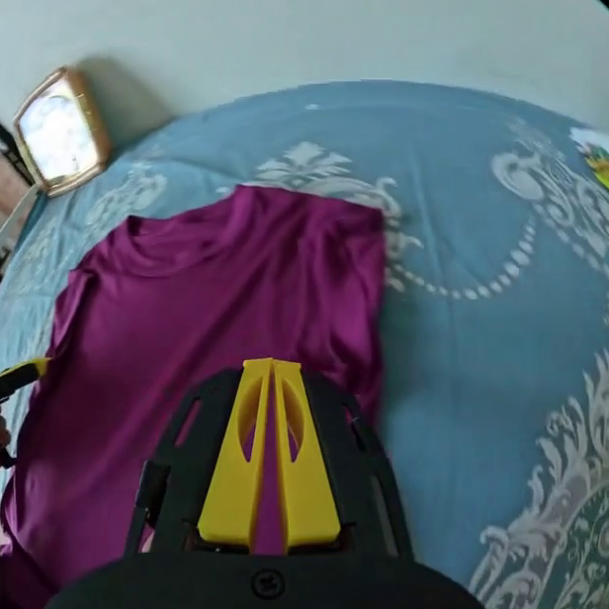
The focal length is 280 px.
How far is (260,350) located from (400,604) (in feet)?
0.806

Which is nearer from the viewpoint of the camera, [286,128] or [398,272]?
[398,272]

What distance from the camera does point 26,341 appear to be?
1.268 feet

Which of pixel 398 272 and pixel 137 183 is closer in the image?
pixel 398 272

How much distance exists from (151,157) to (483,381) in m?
0.777

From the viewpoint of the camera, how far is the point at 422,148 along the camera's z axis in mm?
378

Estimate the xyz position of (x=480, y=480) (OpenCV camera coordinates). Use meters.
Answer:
(0.149, 0.129, 0.168)

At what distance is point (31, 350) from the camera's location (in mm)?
366

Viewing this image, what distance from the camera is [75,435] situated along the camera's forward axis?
26.1 cm

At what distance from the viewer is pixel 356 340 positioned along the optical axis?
0.802ft

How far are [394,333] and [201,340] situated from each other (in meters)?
0.199

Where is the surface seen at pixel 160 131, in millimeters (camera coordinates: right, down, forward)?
(-386, -525, 672)

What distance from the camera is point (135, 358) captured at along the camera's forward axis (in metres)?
0.299

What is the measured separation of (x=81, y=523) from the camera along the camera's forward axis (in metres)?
0.194

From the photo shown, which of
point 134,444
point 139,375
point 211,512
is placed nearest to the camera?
point 211,512

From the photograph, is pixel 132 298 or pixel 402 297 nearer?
pixel 402 297

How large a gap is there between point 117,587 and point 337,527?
5.2 centimetres

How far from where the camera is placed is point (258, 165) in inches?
17.10

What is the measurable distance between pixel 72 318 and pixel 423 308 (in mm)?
514

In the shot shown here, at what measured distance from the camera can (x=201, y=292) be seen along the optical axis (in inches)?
12.70

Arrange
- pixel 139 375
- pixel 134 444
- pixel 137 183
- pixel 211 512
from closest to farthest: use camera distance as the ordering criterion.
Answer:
1. pixel 211 512
2. pixel 134 444
3. pixel 139 375
4. pixel 137 183

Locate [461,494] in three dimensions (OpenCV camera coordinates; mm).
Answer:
(131, 139, 165)

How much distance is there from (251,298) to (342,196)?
0.591ft
